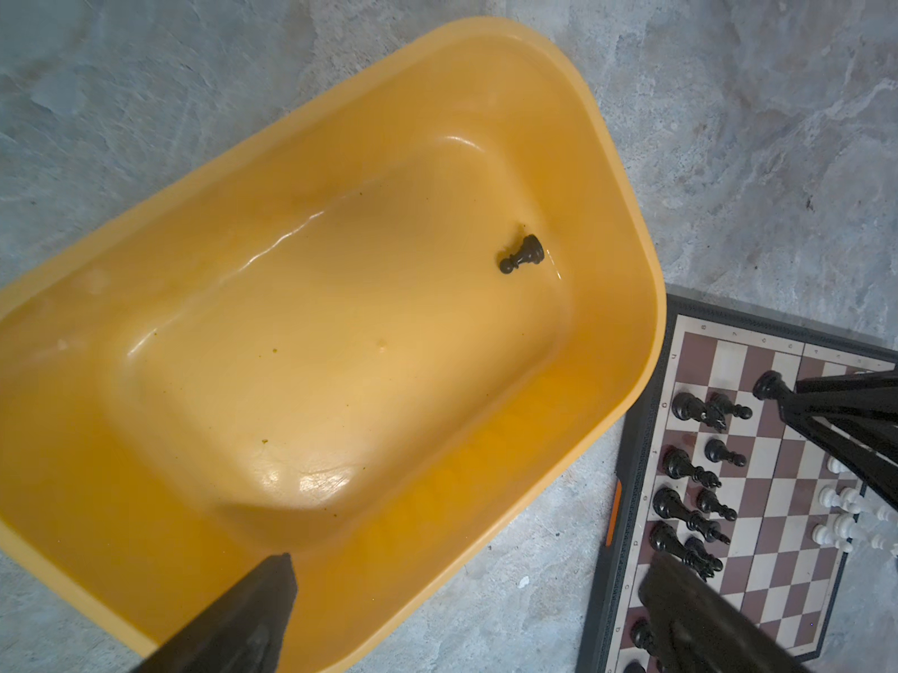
Compared with the board near (778, 580), the yellow plastic tray near (276, 370) is, in distance from the camera, closer.
Between the orange strip and the black pawn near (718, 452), the one farther from the gripper's fingertips is the black pawn.
With the yellow plastic tray near (276, 370) as the reference, the board near (778, 580) lies to the right in the picture.
Considering only the image's vertical axis, the way the board near (778, 580) lies from the yellow plastic tray near (276, 370) is down.
